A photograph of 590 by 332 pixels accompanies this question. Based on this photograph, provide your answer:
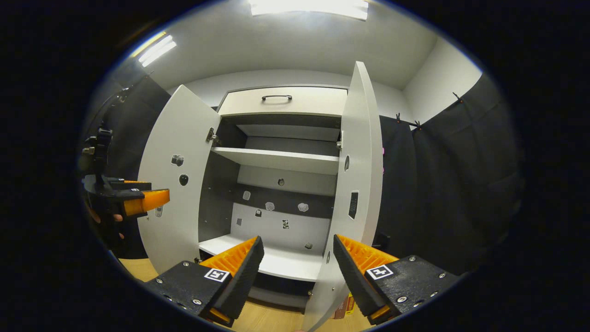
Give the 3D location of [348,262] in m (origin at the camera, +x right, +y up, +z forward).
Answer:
(0.040, -0.082, 0.088)

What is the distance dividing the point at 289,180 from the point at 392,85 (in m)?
2.095

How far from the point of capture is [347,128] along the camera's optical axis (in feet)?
0.987

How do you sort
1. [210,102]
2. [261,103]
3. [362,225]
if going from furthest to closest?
[210,102]
[261,103]
[362,225]

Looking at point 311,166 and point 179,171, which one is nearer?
point 179,171

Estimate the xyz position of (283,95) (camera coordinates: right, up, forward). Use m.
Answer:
(-0.048, 0.309, 0.475)

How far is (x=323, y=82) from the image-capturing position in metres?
1.513

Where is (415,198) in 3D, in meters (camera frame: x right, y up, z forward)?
(0.727, -0.203, 0.664)

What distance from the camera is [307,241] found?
60.1 centimetres

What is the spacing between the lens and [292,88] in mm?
487

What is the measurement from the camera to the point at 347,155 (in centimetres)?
28.5

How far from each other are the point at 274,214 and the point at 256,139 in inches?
16.65

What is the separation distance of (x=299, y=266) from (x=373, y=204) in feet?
1.671

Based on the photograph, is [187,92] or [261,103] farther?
[261,103]

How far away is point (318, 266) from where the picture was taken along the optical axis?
18.24 inches

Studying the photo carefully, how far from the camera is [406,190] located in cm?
69.7

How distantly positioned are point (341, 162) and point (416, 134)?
2.955 ft

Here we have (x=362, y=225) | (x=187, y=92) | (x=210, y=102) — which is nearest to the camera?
(x=362, y=225)

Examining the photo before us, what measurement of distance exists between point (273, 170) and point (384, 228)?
71.5 cm

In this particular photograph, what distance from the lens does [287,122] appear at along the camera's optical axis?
51.9cm

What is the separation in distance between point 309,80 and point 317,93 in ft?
4.698

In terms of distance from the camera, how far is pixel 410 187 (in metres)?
0.693

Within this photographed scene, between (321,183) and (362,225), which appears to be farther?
(321,183)
